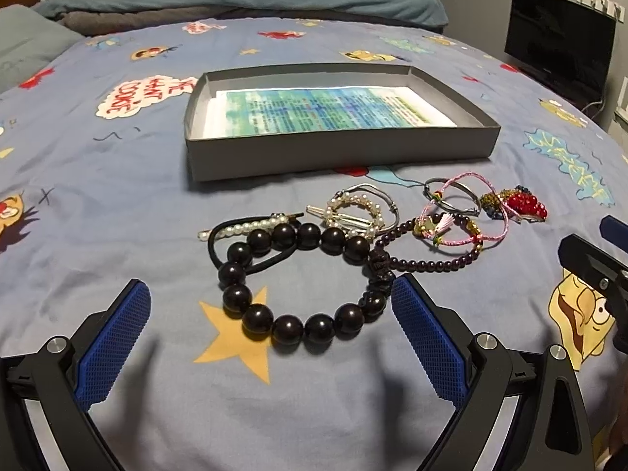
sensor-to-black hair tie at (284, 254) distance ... 7 inches
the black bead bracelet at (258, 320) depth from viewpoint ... 5 inches
